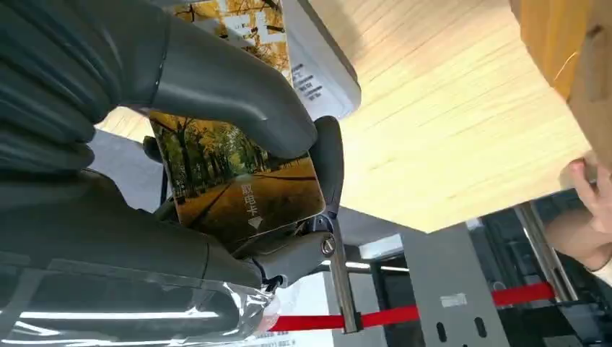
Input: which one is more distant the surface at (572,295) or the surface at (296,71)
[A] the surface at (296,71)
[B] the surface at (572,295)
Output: B
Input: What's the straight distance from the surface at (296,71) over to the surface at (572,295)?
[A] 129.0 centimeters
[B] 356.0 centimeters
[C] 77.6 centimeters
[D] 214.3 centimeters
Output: A
